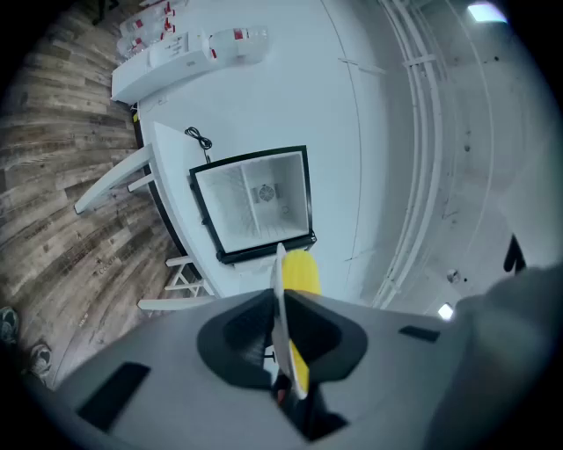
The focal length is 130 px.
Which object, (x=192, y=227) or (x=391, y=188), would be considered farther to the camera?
(x=391, y=188)

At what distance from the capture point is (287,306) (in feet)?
0.33

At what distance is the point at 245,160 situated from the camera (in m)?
0.45

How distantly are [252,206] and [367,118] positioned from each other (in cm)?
153.9

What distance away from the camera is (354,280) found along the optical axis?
2.17 meters

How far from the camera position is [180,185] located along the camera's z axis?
1.294 feet

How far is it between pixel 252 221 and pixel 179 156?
49.8 cm

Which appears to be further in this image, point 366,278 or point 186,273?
point 366,278

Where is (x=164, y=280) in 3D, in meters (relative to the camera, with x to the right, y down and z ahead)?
(-1.015, 0.486, 0.883)

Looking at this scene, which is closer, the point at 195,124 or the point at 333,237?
the point at 195,124

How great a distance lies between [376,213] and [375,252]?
770mm

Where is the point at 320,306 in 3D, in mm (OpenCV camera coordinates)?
(25, 51, 74)

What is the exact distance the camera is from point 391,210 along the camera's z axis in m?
1.59

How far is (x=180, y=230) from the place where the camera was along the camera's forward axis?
0.40m

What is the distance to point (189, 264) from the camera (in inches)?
48.51

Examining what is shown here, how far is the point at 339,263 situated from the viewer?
6.061ft

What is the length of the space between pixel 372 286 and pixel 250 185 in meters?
3.15
